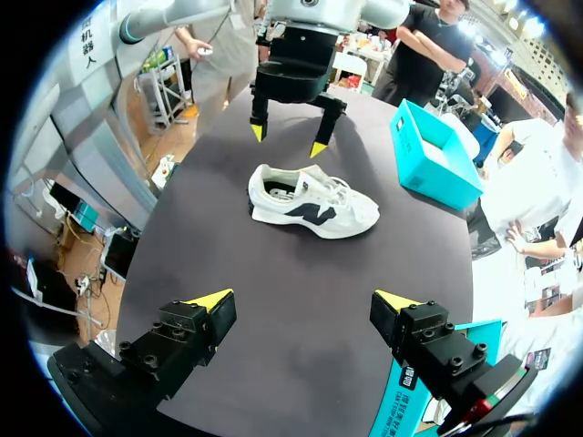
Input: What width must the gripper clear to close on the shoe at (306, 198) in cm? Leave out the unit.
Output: 12.0
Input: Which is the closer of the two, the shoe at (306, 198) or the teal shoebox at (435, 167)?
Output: shoe
